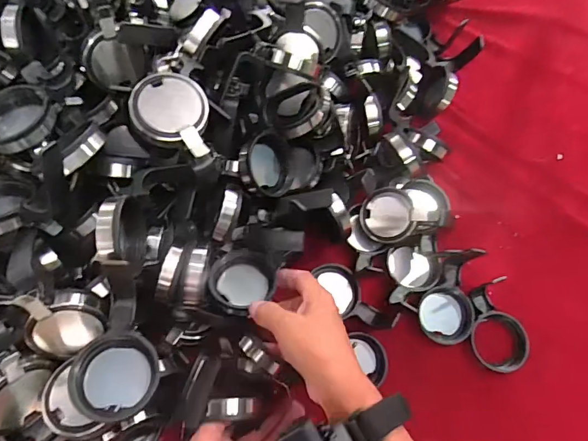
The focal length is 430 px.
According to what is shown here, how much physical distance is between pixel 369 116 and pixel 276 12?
0.572 ft

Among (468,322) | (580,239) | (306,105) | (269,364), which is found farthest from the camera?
(580,239)

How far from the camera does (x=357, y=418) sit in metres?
0.328

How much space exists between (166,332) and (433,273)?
1.124 ft

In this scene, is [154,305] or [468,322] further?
[468,322]

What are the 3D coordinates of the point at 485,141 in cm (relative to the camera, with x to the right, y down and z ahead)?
(29.7, -12.2, 67.6)

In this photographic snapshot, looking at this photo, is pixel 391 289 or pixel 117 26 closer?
pixel 117 26

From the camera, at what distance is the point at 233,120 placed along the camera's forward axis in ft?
1.569

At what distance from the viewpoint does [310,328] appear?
374mm

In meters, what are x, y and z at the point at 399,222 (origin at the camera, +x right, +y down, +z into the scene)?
(0.132, 0.003, 0.544)

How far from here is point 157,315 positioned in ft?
1.557

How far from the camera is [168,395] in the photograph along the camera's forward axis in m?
0.462

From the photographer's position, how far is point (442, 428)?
54.4cm

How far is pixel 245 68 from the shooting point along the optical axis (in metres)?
0.497

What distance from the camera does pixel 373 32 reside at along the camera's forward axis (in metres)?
0.605

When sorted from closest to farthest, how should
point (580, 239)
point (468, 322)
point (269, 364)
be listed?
1. point (269, 364)
2. point (468, 322)
3. point (580, 239)

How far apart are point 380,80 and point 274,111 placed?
222mm

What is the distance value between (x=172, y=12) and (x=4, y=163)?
0.286 m

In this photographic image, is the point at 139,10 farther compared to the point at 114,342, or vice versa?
the point at 139,10

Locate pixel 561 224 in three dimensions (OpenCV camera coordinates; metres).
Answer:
(0.381, 0.006, 0.623)

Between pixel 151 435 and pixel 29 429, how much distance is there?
12.3 cm

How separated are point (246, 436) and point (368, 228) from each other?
0.285 m

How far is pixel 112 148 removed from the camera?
48.4 cm
